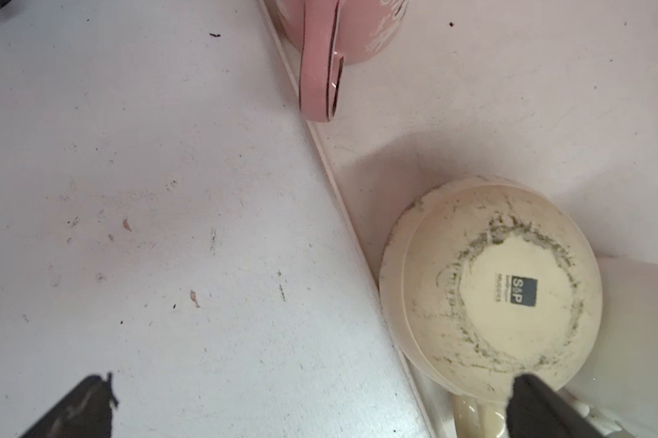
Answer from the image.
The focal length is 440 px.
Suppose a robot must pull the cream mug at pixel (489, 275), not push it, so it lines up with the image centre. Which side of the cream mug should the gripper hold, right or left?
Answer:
Left.
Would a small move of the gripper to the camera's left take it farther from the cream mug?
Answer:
Yes.
